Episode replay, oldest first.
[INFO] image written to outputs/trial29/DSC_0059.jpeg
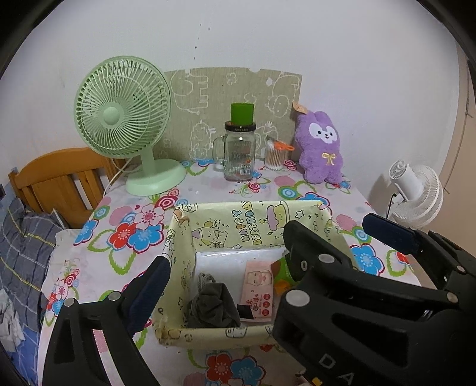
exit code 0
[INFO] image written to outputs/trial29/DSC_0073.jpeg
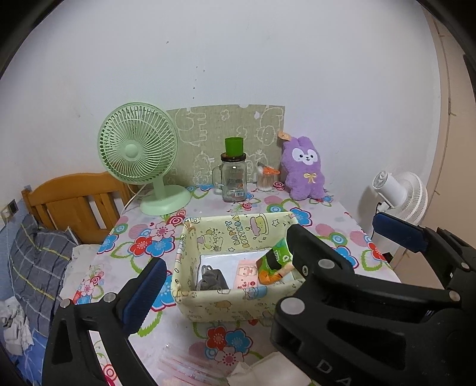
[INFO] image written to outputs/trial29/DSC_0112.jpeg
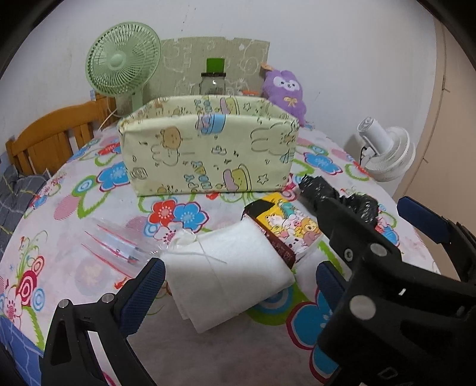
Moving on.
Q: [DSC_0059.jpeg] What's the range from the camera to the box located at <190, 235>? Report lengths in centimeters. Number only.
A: 24
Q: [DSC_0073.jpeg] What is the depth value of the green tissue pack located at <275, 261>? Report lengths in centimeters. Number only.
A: 28
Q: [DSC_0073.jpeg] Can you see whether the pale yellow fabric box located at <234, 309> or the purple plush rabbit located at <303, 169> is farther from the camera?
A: purple plush rabbit
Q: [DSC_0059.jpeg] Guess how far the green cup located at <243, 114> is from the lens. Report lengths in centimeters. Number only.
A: 36
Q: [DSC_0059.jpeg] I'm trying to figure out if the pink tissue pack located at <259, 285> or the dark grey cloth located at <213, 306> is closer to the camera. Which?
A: dark grey cloth
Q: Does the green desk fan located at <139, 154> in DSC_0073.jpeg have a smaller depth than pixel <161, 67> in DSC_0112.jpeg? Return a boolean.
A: true
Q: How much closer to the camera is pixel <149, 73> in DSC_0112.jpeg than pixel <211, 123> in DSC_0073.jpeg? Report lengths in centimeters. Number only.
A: 23
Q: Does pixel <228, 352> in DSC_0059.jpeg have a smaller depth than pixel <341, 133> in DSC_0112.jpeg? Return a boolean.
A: true
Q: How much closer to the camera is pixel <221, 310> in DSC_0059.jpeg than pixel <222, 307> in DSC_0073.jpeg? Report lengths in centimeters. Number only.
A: 5
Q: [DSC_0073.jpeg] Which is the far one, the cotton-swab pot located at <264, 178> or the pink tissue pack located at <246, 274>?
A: cotton-swab pot
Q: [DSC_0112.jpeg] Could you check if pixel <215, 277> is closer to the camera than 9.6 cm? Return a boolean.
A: false
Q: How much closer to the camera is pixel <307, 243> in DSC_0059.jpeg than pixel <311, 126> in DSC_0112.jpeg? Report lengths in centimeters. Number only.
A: 43
